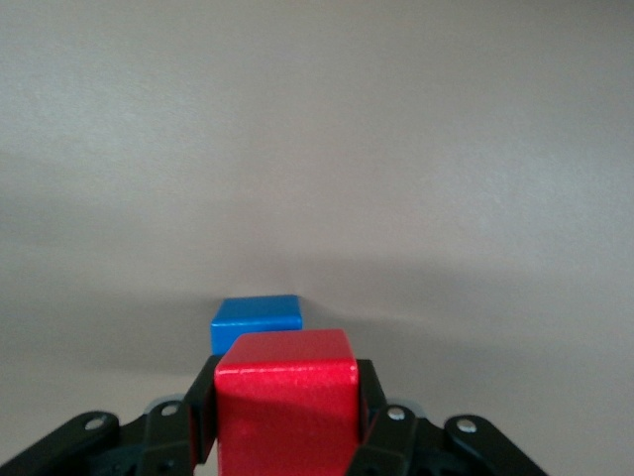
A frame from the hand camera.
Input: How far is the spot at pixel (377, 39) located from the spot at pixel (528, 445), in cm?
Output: Roughly 31 cm.
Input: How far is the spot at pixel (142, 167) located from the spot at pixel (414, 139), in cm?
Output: Roughly 18 cm.
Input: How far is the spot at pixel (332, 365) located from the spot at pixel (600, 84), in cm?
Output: Roughly 27 cm.
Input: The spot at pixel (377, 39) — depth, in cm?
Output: The spot at pixel (377, 39) sits about 24 cm away.
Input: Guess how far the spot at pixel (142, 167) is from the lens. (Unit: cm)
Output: 24 cm from the camera.
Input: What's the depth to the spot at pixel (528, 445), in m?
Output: Maybe 0.29 m.
